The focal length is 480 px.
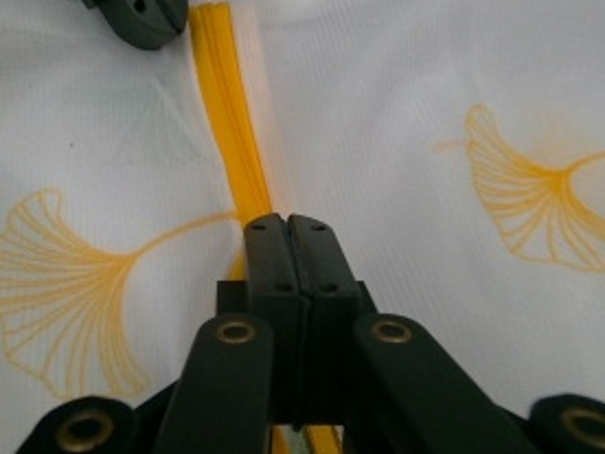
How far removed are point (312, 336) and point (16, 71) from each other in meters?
0.117

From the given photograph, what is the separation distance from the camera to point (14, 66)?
0.126 metres

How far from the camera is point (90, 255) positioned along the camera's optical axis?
0.367 ft

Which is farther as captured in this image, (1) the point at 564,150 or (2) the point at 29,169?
(1) the point at 564,150

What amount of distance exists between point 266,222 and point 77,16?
0.099 m

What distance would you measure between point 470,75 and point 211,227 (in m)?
0.095

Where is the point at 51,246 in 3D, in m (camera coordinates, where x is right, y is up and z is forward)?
(-0.062, -0.005, 0.110)

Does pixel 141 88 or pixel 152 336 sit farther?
pixel 141 88

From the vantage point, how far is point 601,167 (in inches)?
5.80

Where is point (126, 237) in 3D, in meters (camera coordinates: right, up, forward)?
(-0.044, -0.003, 0.116)

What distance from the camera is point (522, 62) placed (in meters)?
0.160

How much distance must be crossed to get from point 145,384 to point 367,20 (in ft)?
0.422

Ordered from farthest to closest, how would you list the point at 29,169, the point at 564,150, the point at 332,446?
1. the point at 564,150
2. the point at 29,169
3. the point at 332,446

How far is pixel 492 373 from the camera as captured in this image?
0.391ft

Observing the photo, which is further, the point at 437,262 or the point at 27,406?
the point at 437,262

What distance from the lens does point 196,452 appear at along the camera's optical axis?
4.5cm

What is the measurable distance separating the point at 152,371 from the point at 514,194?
4.18 inches

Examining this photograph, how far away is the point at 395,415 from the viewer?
5.4 centimetres

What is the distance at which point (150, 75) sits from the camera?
0.446ft

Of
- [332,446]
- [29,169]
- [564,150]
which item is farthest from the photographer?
[564,150]

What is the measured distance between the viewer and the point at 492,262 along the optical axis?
12.9 centimetres

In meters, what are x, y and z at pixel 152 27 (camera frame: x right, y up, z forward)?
(-0.042, 0.056, 0.129)

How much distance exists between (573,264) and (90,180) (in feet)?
0.421
